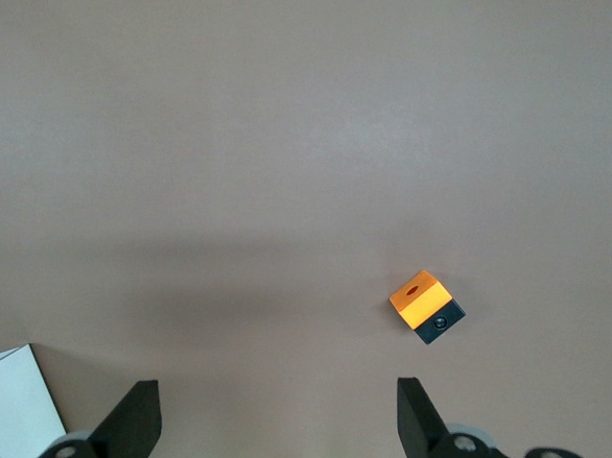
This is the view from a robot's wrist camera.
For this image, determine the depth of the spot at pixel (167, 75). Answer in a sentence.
The distance from the camera to the spot at pixel (167, 75) is 59.8 centimetres.
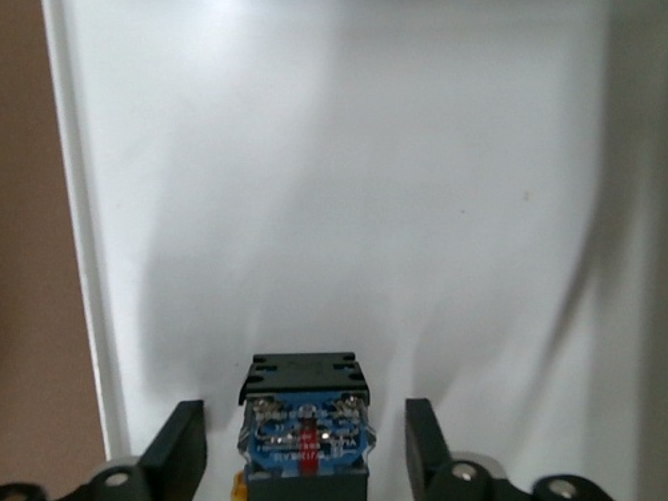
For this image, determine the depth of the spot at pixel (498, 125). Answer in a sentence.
The distance from the camera to the spot at pixel (498, 125) is 15.7 centimetres.
